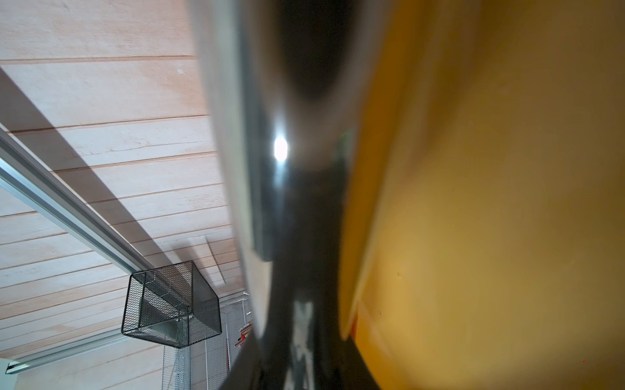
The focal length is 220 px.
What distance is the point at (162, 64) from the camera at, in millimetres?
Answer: 257 millimetres
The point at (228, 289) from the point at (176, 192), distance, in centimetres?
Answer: 55.4 centimetres
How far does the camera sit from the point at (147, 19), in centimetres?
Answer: 22.5 centimetres
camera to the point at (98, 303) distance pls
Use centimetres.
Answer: 63.8 centimetres
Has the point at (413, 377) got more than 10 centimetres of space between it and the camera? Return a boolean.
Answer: true
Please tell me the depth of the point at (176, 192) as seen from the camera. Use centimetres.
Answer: 41.0 centimetres
